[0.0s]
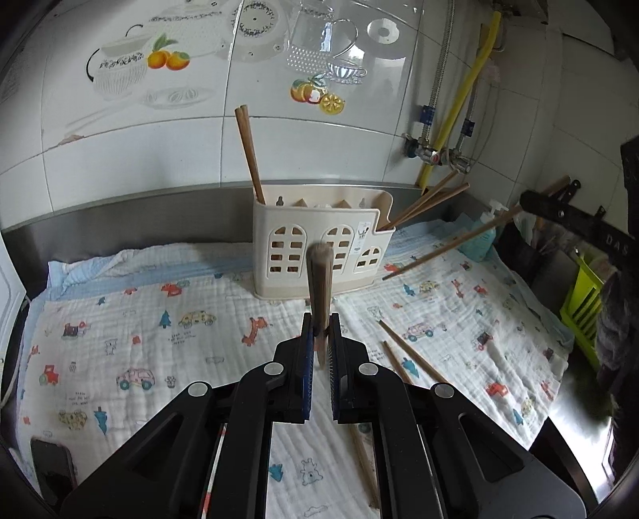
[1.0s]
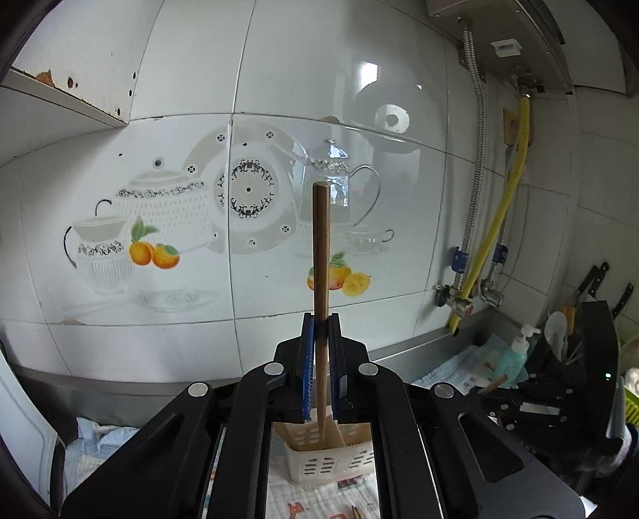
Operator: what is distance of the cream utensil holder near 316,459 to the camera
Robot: 21.5 centimeters
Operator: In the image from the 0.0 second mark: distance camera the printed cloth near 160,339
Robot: 23.9 centimeters
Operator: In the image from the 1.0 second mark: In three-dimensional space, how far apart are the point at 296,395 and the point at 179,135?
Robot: 26.5 centimeters
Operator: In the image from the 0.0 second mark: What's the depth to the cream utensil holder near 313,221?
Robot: 27.6 centimeters
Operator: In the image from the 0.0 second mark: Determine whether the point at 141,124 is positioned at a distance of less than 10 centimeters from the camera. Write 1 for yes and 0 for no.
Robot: 0
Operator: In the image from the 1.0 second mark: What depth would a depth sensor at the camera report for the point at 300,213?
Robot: 29.1 centimeters
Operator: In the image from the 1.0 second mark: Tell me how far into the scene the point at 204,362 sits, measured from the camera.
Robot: 30.3 centimeters
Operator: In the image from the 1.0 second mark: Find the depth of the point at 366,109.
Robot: 27.7 centimeters
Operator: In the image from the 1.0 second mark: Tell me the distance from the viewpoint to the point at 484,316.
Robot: 54.0 centimeters
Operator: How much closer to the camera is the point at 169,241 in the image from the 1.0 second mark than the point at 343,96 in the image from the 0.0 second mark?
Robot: 11.6 centimeters
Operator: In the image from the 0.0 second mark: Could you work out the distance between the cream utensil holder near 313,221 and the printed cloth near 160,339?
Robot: 23.6 centimeters
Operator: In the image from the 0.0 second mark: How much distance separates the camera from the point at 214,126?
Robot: 30.2 centimeters
